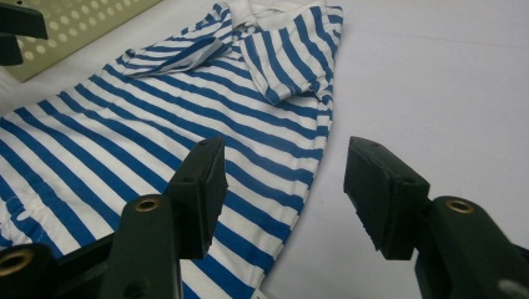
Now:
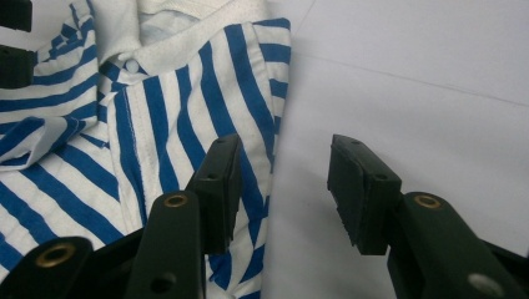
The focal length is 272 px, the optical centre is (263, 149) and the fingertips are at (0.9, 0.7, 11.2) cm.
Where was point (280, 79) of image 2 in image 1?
[337, 30]
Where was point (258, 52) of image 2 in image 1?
[327, 18]
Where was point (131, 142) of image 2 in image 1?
[256, 56]
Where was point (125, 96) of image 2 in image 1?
[251, 38]
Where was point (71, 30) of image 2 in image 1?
[211, 17]
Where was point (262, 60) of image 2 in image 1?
[328, 22]
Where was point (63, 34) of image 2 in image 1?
[205, 19]
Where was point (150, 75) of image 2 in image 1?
[264, 30]
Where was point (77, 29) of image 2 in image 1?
[217, 15]
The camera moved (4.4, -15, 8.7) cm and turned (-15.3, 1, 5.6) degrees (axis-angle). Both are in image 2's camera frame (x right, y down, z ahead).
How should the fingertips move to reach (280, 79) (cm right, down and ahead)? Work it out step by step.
Same point in image 1: (337, 30)
Lens distortion: small
Without the rotation = (337, 30) rotated by (15.3, -1, -5.6) degrees = (327, -78)
Shift in y = -78 - 79 = -157 px
Pixels from centre = -78 - 149 = -227 px
Depth = (focal length * move down - pixels from centre * move ahead) / shift = (272 * (-15) - (-227) * 8.7) / (-157) = (-4080 - (-1974.9)) / (-157) = -2105.1 / (-157) = 13.4 cm
Right of the camera = (x - centre x) * depth / focal length = (280 - 263) * 13.4 / 272 = 0.8 cm
Down from the camera = (y - centre y) * depth / focal length = (79 - 149) * 13.4 / 272 = -3.4 cm
Offset = (right, down, depth) - fingertips = (0.8, -3.4, 13.4) - (0.9, 0.7, 11.2) = (-0.1, -4.1, 2.2) cm
If I closed now, would that point be between the fingertips? no
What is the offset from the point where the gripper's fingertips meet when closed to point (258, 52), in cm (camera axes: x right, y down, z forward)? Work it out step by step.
Same point in image 1: (327, 18)
Lens distortion: small
Without the rotation = (327, 18) rotated by (15.3, -1, -5.6) degrees = (314, -94)
Shift in y = -94 - 52 = -146 px
Pixels from centre = -94 - 149 = -243 px
Depth = (focal length * move down - pixels from centre * move ahead) / shift = (272 * (-15) - (-243) * 8.7) / (-146) = (-4080 - (-2114.1)) / (-146) = -1965.9 / (-146) = 13.5 cm
Right of the camera = (x - centre x) * depth / focal length = (258 - 263) * 13.5 / 272 = -0.2 cm
Down from the camera = (y - centre y) * depth / focal length = (52 - 149) * 13.5 / 272 = -4.8 cm
Offset = (right, down, depth) - fingertips = (-0.2, -4.8, 13.5) - (0.9, 0.7, 11.2) = (-1.1, -5.5, 2.3) cm
If I closed now, would that point be between the fingertips? no
